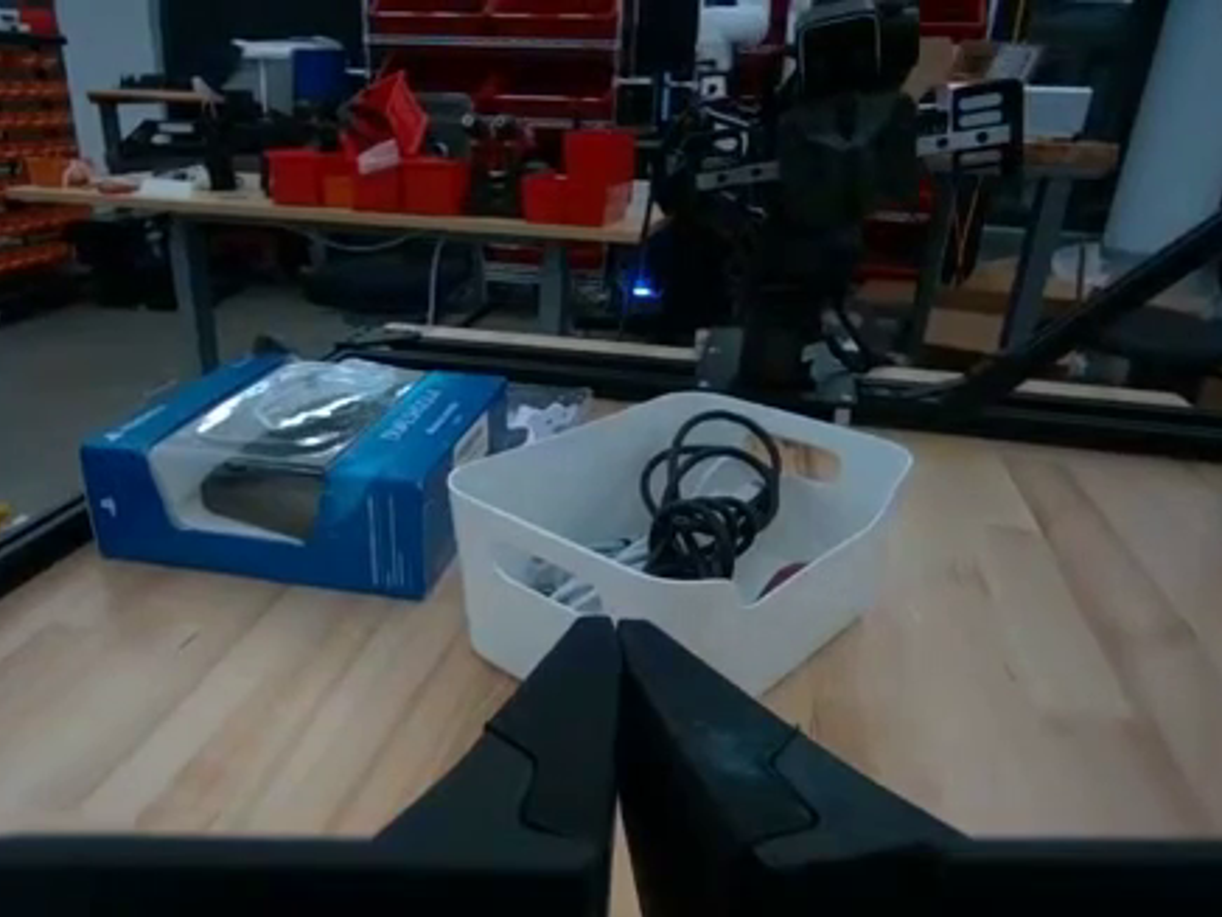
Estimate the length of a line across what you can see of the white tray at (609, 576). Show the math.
Physical span ≈ 20.0 cm
Edges: (455, 523), (882, 554)
Span in the image = √((882 - 455)² + (554 - 523)²) = 428 px
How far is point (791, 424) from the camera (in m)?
0.474
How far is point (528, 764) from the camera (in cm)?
6.9
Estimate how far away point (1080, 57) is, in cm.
412.1
